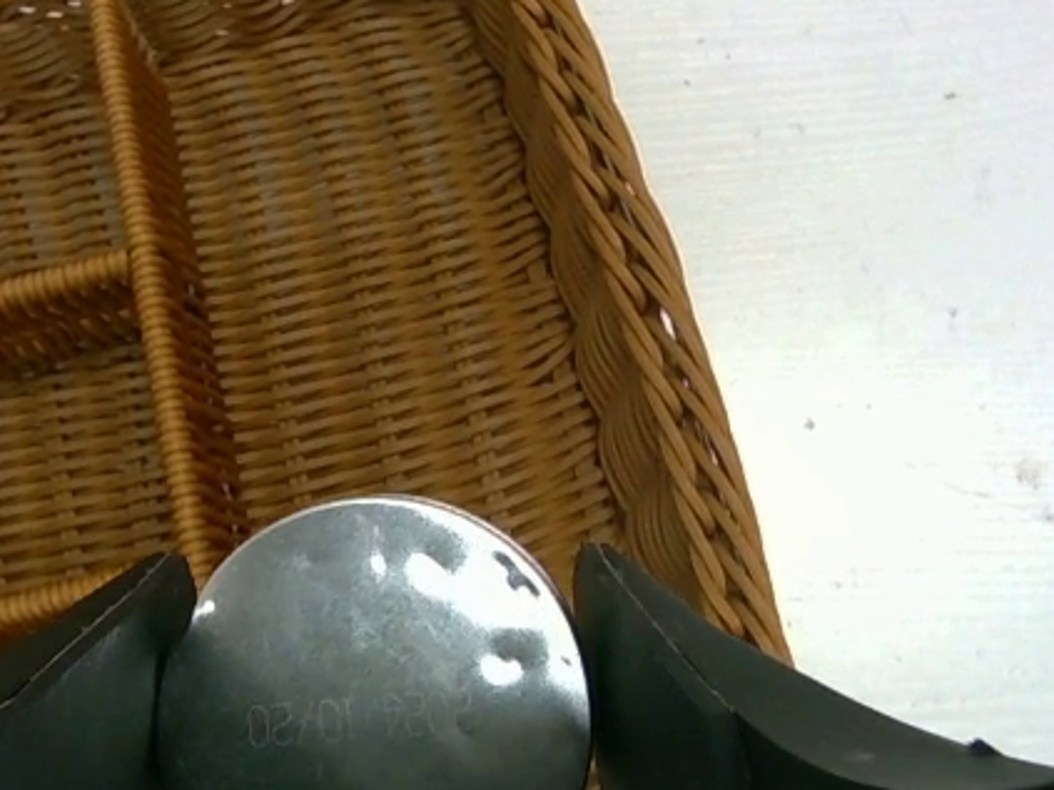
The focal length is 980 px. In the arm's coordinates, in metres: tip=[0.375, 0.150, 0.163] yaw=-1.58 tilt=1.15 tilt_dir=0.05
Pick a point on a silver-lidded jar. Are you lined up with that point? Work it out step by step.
Silver-lidded jar: pixel (375, 773)
Going straight down, the gripper lands at: (382, 571)
Offset right in the picture ≈ 0.003 m
Offset up in the picture ≈ -0.028 m
Picture right, in the arm's axes = (cos(yaw), sin(yaw)) = (cos(-1.58), sin(-1.58)) = (-0.009, -1.000)
Picture up, in the arm's axes = (-sin(yaw), cos(yaw)) = (1.000, -0.009)
Move = offset right · picture right + offset up · picture up = 0.003 · (-0.009, -1.000) + (-0.028) · (1.000, -0.009) = (-0.028, -0.003) m
New position = tip + move = (0.375, 0.150) + (-0.028, -0.003) = (0.347, 0.147) m
Distance to move = √((-0.028)² + (-0.003)²) = 0.028 m
Lined up (within 0.02 m)? 0.028 ≥ 0.02, so no
